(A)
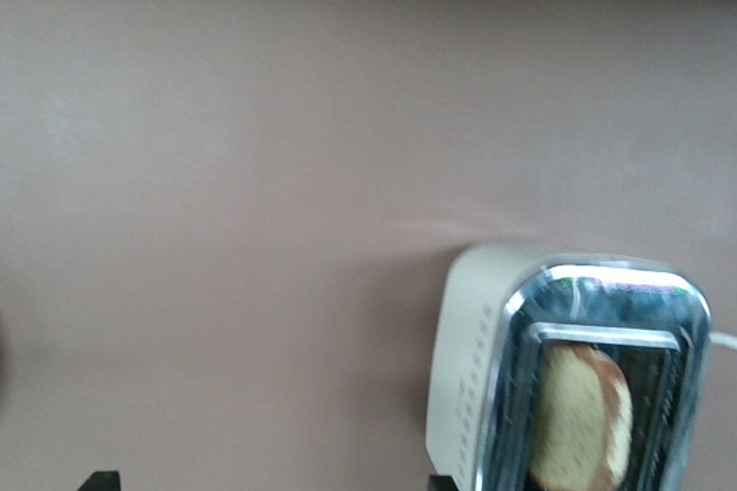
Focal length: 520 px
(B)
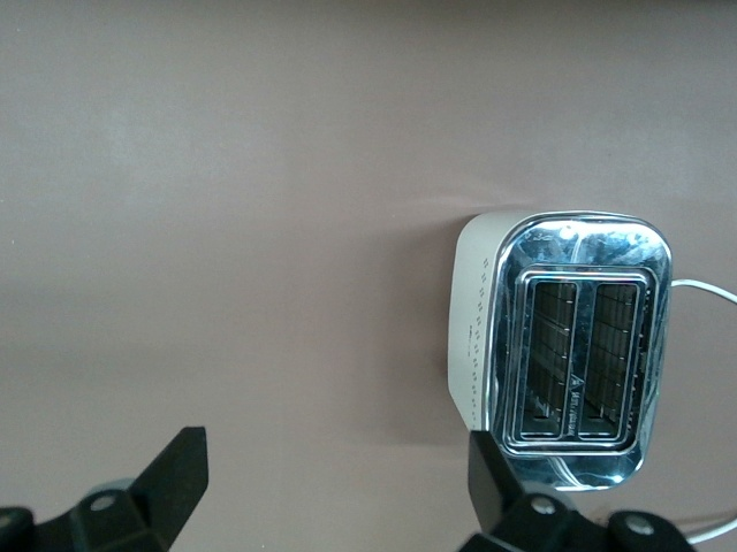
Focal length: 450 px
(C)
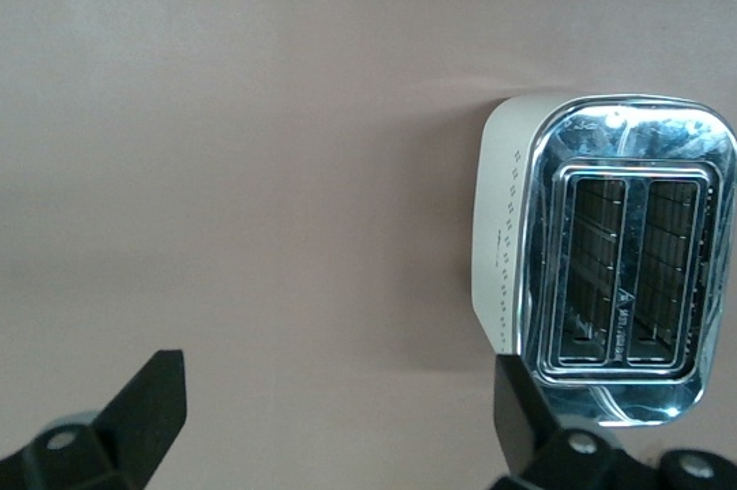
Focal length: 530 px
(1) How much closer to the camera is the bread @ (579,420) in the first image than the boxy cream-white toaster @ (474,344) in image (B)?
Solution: 2.4 inches
